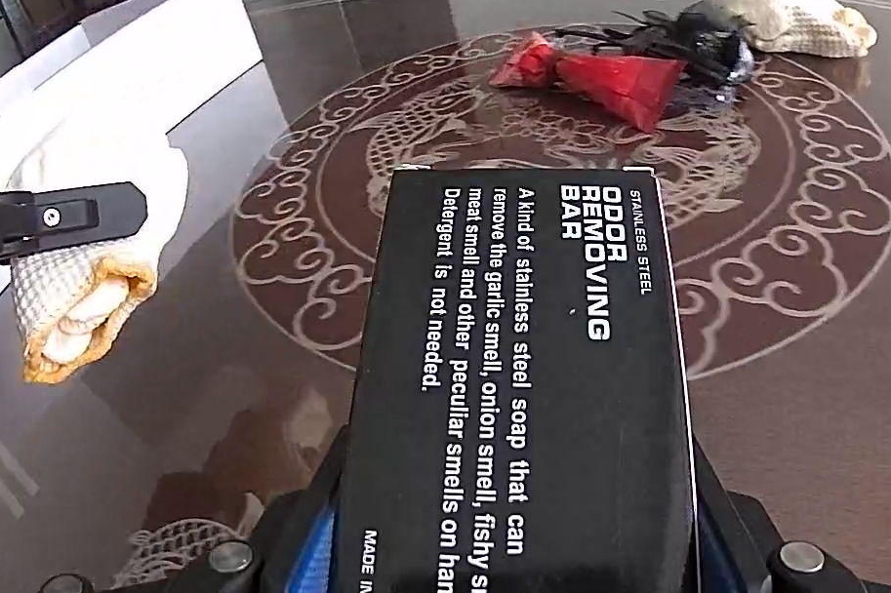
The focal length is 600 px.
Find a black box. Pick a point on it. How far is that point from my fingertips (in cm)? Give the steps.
Where the fingertips would meet: pixel (515, 452), depth ≈ 12.9 cm
Black box: pixel (513, 542), depth ≈ 8.6 cm
Forward = object depth - fingertip depth = 8.6 - 12.9 = -4.3 cm
Right of the fingertips ≈ -0.1 cm
Down from the fingertips ≈ 0.2 cm
Distance = √(forward² + right² + down²) = √((-4.3)² + (-0.1)² + 0.2²) = 4.3 cm
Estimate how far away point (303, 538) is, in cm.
8.1
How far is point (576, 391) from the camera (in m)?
0.10
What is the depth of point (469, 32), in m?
0.47
